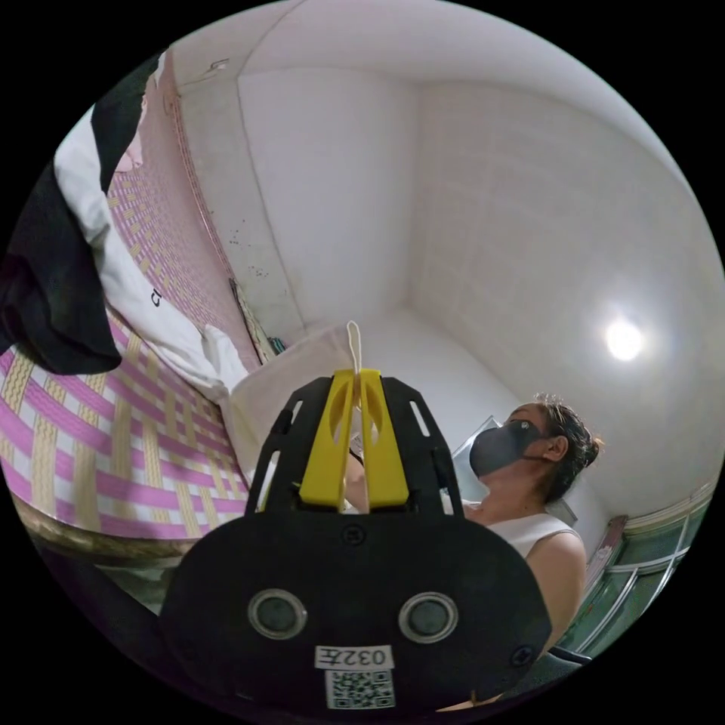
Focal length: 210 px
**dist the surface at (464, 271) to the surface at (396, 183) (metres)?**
Approx. 1.39 m

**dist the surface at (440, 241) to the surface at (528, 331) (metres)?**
Approx. 1.59 m

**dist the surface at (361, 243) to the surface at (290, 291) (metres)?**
Approx. 1.06 m

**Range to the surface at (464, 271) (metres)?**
Approx. 2.40 m

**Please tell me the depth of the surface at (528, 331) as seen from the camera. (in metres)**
Approx. 2.11 m

